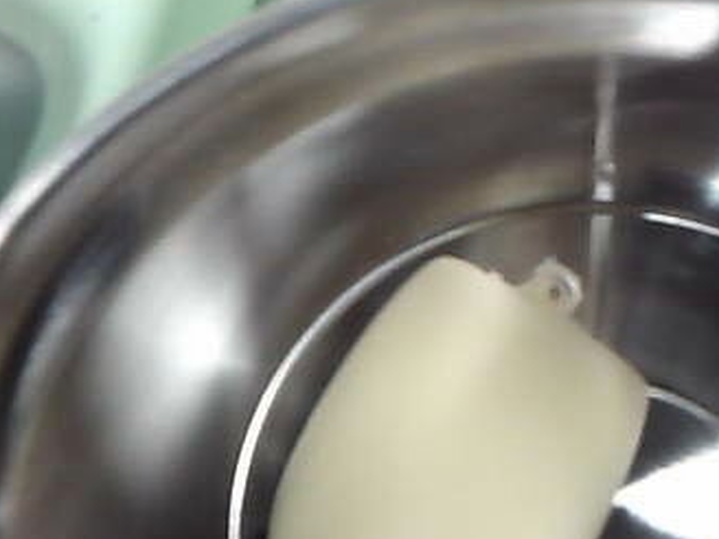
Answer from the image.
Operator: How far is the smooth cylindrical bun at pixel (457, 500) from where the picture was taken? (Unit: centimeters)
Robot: 10.1cm.
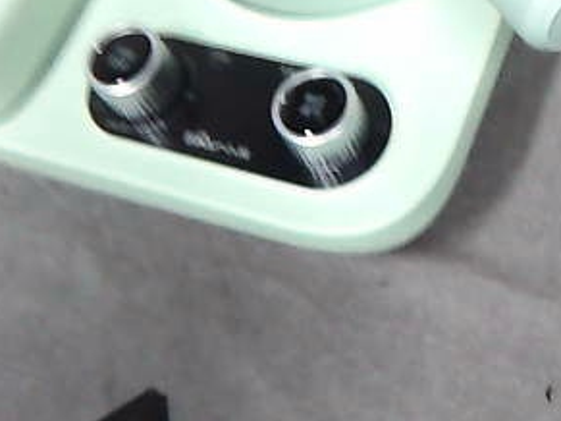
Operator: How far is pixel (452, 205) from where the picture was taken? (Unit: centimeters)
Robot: 36.8cm.
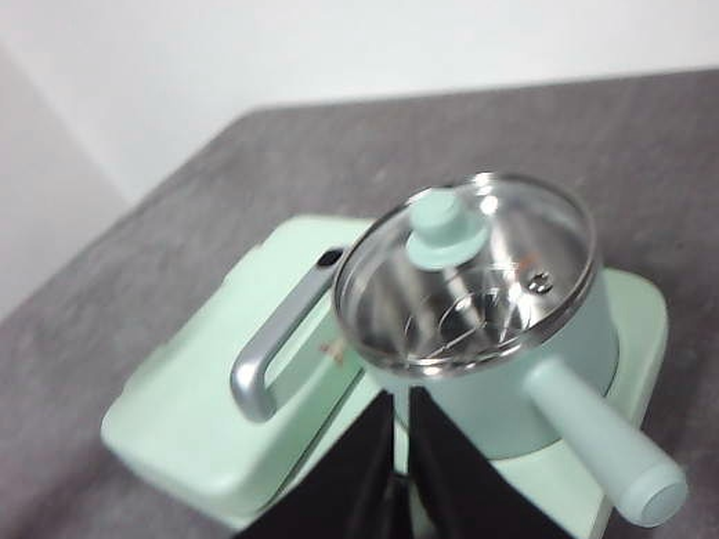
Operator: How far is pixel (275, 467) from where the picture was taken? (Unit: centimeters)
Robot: 39.8cm.
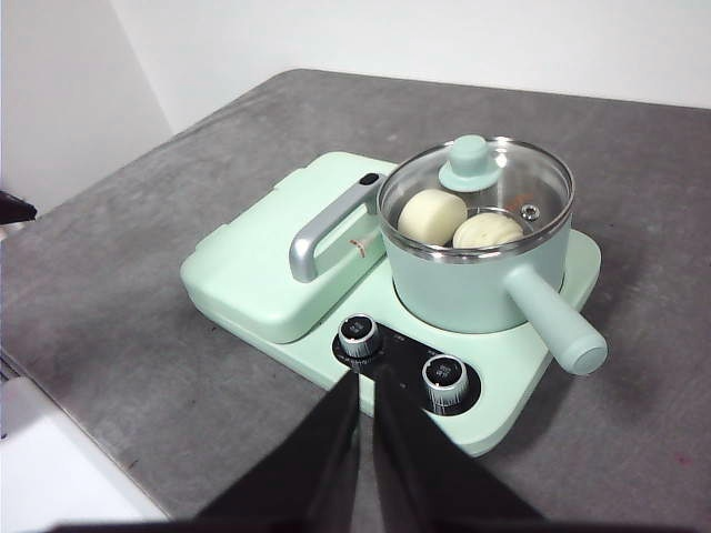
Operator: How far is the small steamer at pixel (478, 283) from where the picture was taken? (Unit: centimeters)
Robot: 37.3cm.
